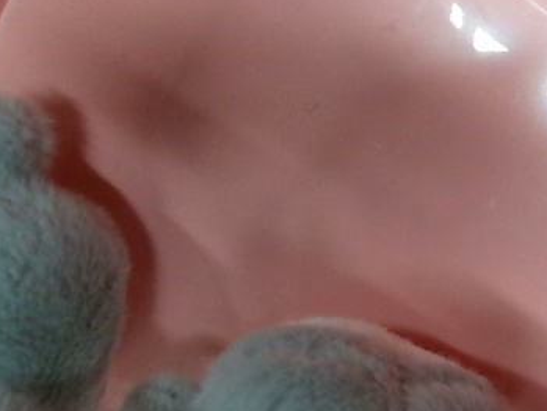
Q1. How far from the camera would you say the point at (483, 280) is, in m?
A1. approximately 0.161 metres

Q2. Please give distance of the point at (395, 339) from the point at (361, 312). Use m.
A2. approximately 0.031 metres

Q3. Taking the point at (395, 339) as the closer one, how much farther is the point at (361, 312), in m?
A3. approximately 0.030 metres

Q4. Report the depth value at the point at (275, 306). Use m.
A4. approximately 0.183 metres

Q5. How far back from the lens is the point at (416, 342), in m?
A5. approximately 0.172 metres

